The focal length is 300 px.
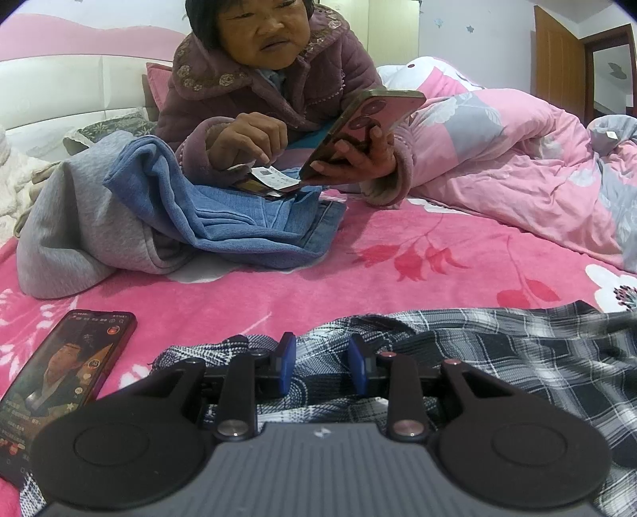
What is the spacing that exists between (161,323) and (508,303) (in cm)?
32.5

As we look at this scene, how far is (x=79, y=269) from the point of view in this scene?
0.221m

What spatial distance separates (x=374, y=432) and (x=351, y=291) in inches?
8.39

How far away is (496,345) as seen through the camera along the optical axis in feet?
0.584

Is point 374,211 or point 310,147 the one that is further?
point 310,147

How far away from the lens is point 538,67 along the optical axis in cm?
145.3

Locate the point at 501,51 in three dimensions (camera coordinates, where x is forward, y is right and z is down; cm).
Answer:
(161.6, 149.9, -183.3)

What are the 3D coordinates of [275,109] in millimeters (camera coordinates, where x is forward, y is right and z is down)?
(503, -88, -308)

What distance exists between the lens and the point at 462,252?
368 mm

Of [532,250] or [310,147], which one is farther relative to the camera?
[310,147]

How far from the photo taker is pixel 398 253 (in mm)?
354

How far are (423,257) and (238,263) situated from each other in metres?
0.214

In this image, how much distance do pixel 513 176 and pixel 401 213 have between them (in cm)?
29.8

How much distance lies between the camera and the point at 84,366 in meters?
0.141

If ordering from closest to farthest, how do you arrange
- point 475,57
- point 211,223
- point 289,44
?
point 211,223 → point 289,44 → point 475,57

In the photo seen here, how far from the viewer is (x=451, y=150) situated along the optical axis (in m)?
0.550

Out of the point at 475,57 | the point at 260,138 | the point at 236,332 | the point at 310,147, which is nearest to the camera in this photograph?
the point at 236,332

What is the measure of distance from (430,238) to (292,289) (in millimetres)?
235

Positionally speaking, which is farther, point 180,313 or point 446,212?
point 446,212

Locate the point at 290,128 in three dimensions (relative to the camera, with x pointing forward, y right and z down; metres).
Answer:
(0.559, -0.064, -0.293)

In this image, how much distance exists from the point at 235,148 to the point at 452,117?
477mm

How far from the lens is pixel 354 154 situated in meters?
0.296

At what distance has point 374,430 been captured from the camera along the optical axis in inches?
2.45
